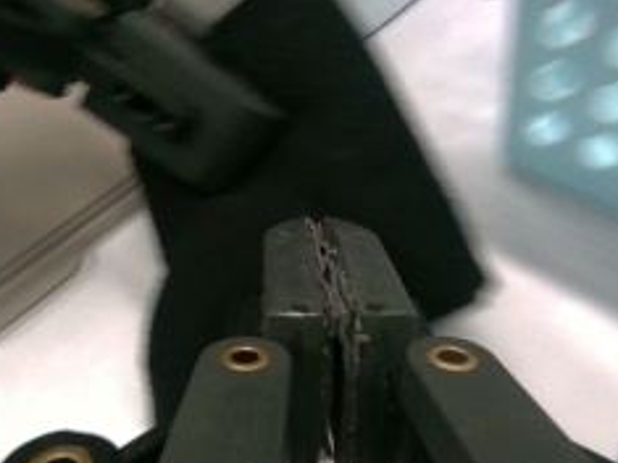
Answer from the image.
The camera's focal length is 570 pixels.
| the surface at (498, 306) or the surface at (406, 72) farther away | The surface at (406, 72) |
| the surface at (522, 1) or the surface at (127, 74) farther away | The surface at (522, 1) |
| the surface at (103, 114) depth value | 4.6 inches |
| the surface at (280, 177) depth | 4.7 inches |
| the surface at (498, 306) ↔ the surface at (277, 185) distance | 2.6 inches |
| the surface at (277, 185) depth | 4.6 inches |
